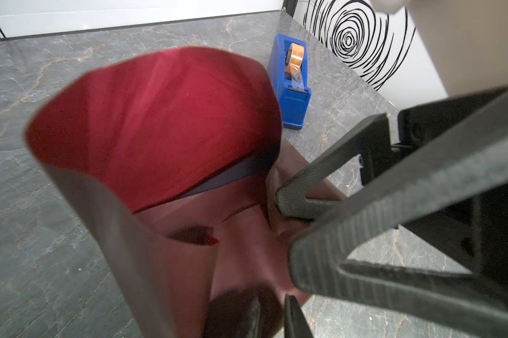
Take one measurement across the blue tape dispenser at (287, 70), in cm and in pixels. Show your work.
Real size ~ 16.3 cm
Edges: (284, 35), (294, 128)
Size in pixels = sqrt((294 - 284)**2 + (128 - 35)**2) = 94 px
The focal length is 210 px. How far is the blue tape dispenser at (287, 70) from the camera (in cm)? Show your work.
Distance from the camera = focal length * real size / size in pixels = 210 * 16.3 / 94 = 36.4 cm
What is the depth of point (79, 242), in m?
0.203
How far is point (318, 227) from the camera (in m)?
0.063
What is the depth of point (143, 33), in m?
0.375
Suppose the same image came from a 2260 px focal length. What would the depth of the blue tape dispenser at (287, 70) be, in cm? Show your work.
Distance from the camera = focal length * real size / size in pixels = 2260 * 16.3 / 94 = 391.9 cm
